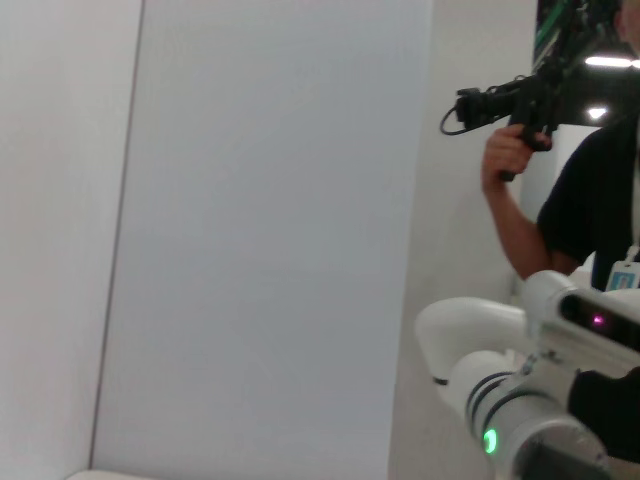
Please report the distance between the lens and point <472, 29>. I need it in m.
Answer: approx. 1.739 m
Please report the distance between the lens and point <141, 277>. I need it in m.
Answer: approx. 0.816 m
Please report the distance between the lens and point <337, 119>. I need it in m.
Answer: approx. 0.799 m
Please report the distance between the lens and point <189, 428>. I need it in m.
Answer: approx. 0.811 m
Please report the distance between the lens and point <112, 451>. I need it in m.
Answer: approx. 0.818 m
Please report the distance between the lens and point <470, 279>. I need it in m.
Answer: approx. 1.695 m
